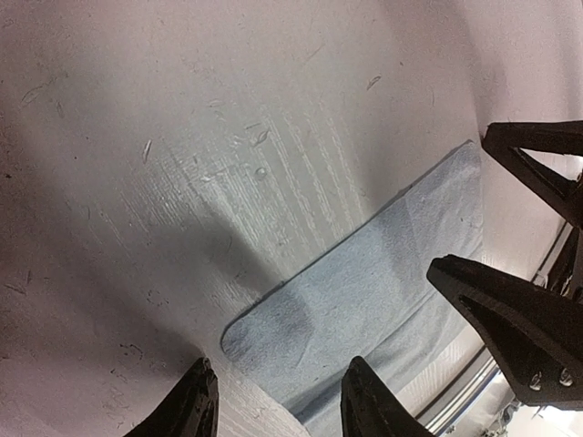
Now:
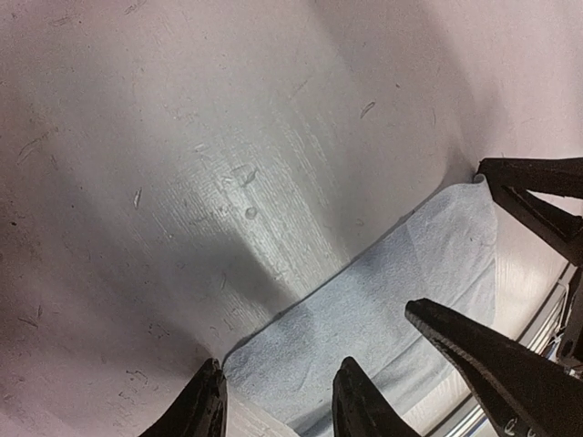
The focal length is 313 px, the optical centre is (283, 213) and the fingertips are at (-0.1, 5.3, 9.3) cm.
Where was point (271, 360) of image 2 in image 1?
[271, 333]
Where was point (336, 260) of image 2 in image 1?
[339, 229]
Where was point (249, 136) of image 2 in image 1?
[263, 96]
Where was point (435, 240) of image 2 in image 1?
[430, 217]
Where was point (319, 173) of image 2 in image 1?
[327, 139]
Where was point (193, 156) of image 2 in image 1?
[207, 111]
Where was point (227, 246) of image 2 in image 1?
[234, 206]
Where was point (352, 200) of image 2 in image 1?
[357, 170]
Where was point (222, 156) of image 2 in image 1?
[236, 113]
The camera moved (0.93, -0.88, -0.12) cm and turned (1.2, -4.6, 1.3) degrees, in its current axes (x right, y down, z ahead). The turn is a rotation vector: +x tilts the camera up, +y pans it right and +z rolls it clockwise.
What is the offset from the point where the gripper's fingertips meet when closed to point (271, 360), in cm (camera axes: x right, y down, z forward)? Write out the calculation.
Same point in image 1: (271, 333)
Lens distortion: large, but it has little effect on this depth
Corrected for the turn = (271, 333) rotated by (-1.2, 4.6, -1.3) degrees = (299, 341)
Disparity in x = 299 − 271 = 28 px
Pixels from centre = 299 − 283 = 16 px
Depth = (focal length × move right − pixels from centre × move ahead) / disparity = (313 × 0.93 − 16 × (-0.12)) / 28 = (291.09 − (-1.92)) / 28 = 293.01 / 28 = 10.5 cm
Right of the camera ≈ -0.5 cm
Down from the camera ≈ 5.3 cm
From the fingertips = (right, down, depth) − fingertips = (-0.5, 5.3, 10.5) − (-0.1, 5.3, 9.3) = (-0.4, 0.0, 1.2) cm
Between the fingers? maybe
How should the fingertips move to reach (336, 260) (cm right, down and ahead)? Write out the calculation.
Same point in image 1: (339, 229)
Lens distortion: small
Corrected for the turn = (339, 229) rotated by (-1.2, 4.6, -1.3) degrees = (366, 234)
Disparity in x = 366 − 336 = 30 px
Pixels from centre = 366 − 283 = 83 px
Depth = (focal length × move right − pixels from centre × move ahead) / disparity = (313 × 0.93 − 83 × (-0.12)) / 30 = (291.09 − (-9.96)) / 30 = 301.05 / 30 = 10.0 cm
Right of the camera = (x − centre x) × depth / focal length = (336 − 283) × 10.0 / 313 = 1.7 cm
Down from the camera = (y − centre y) × depth / focal length = (260 − 213) × 10.0 / 313 = 1.5 cm
From the fingertips = (right, down, depth) − fingertips = (1.7, 1.5, 10.0) − (-0.1, 5.3, 9.3) = (1.8, -3.8, 0.7) cm
Between the fingers? no
